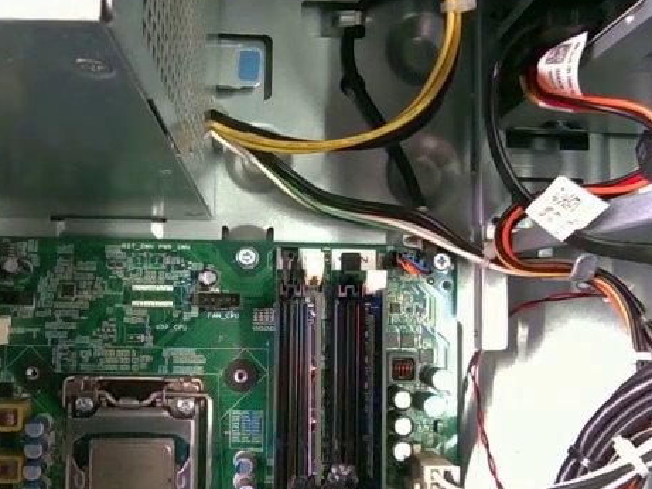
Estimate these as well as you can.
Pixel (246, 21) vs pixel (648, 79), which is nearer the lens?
pixel (648, 79)
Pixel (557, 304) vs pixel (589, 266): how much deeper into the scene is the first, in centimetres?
4.7
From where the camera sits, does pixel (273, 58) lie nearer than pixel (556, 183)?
no
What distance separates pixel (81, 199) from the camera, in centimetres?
17.3
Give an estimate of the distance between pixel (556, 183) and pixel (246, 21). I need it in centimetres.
14.5
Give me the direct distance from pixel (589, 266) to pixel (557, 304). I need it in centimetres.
5.1
